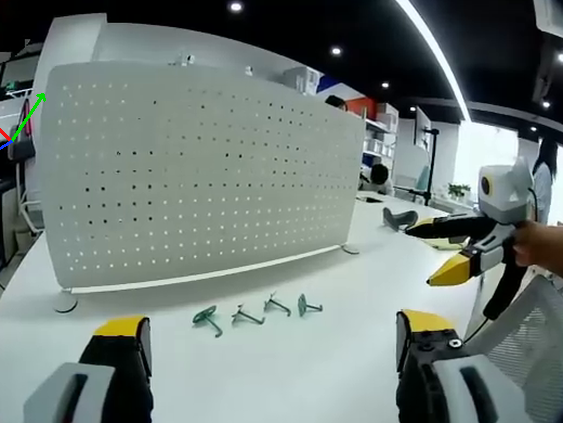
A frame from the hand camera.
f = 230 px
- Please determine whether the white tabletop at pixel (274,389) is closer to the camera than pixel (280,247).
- yes
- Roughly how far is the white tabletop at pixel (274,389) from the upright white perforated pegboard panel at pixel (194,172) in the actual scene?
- 328mm
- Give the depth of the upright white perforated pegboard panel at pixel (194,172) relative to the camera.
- 346mm
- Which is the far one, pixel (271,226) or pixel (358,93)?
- pixel (358,93)
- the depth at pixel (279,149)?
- 433mm
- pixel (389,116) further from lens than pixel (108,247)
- yes
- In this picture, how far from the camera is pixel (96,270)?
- 276mm
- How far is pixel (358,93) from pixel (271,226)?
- 4835mm
